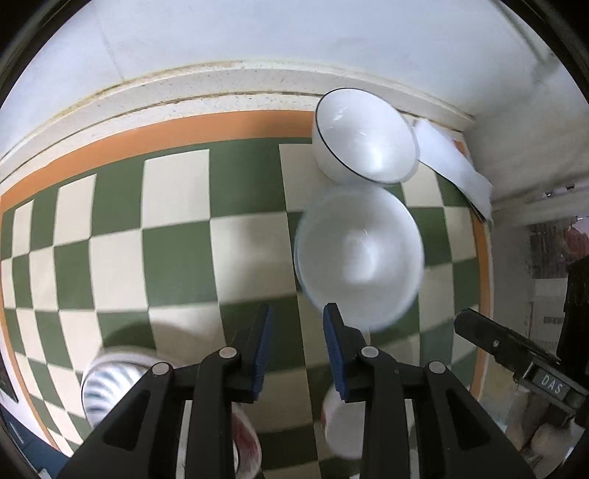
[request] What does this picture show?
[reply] Black gripper fingers are held over a green and cream surface with an orange-brown border, on which several round white dishes are sitting.
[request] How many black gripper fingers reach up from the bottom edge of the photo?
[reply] Two
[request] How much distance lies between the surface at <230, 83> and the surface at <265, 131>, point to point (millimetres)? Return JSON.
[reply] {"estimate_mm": 77}
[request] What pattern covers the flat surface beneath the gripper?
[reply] It has a checkerboard pattern of dark green and cream squares.
